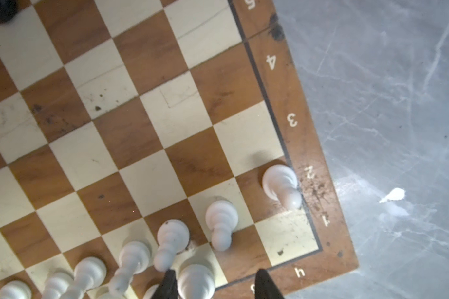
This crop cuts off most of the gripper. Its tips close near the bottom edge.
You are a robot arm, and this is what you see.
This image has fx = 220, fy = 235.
For the board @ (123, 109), what's the left/right correction for the gripper?
[A] 4.2 cm left
[B] 4.2 cm right
[A] 4.2 cm left
what sideways move puts the gripper in line with the white pawn @ (173, 233)?
2.0 cm left
how far up or down should you move the gripper, in its own frame, to line up on the board?
[A] 6.0 cm up
[B] 6.0 cm down
[A] 6.0 cm up
Along the direction of approach, how far does the white pawn @ (173, 233) lie ahead of the tips?
1.8 cm
